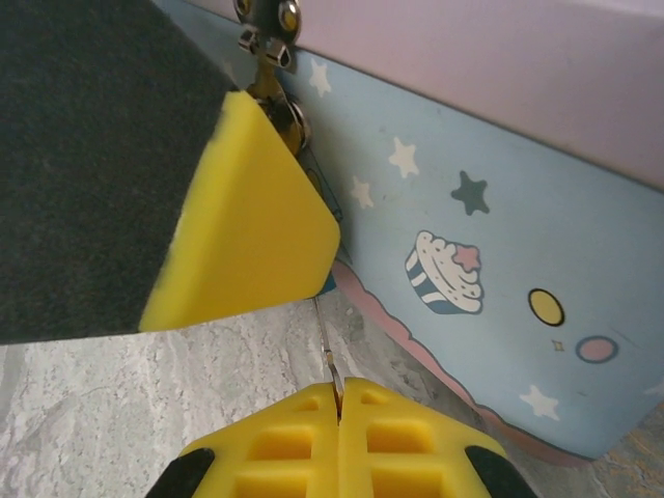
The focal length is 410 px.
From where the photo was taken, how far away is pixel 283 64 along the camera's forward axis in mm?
81

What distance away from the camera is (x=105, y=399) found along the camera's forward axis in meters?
0.170

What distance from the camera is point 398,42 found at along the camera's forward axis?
60 mm

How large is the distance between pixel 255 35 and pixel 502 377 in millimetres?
83

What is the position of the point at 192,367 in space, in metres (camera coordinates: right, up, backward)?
(-0.058, -0.049, -0.166)

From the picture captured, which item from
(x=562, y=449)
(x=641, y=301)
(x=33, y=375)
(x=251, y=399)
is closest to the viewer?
(x=641, y=301)

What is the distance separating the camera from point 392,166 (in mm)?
74

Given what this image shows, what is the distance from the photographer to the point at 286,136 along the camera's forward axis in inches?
3.52

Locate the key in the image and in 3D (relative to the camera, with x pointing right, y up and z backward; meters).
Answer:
(328,358), at (-0.002, -0.040, -0.147)

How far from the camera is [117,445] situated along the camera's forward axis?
15.7 cm

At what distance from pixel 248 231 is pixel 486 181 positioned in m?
0.037

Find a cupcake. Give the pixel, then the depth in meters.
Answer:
(444, 272), 0.076 meters

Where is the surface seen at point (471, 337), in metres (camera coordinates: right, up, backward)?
(0.027, -0.017, -0.078)

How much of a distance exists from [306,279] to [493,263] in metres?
0.033

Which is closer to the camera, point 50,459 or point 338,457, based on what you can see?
point 338,457

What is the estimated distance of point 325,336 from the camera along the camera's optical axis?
0.503ft

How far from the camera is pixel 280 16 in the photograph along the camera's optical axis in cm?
7.6
